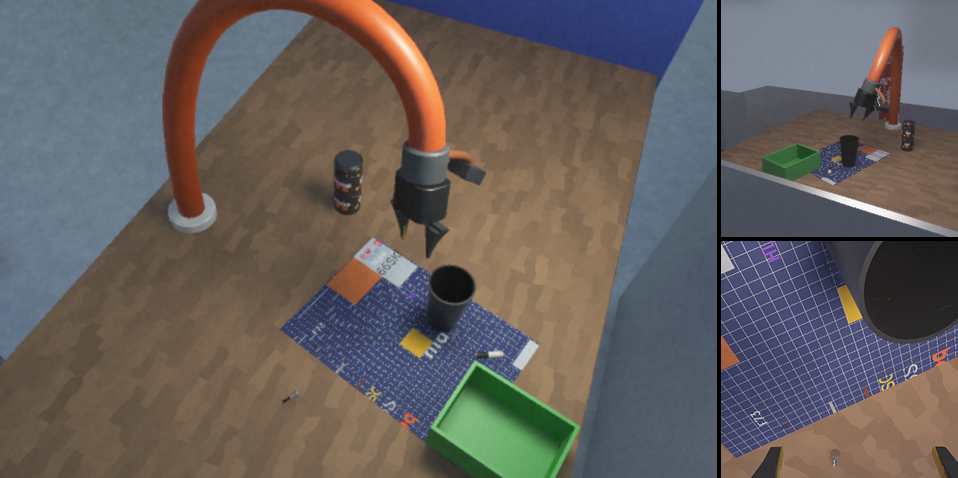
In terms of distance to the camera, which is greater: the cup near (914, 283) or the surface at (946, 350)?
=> The surface at (946, 350)
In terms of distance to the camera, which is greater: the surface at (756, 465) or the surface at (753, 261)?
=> The surface at (756, 465)
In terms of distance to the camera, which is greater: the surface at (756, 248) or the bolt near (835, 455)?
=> The bolt near (835, 455)
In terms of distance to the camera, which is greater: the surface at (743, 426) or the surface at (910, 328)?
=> The surface at (743, 426)
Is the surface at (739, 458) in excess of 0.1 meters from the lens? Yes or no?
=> Yes
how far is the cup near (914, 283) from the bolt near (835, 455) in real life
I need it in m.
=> Approximately 0.266 meters
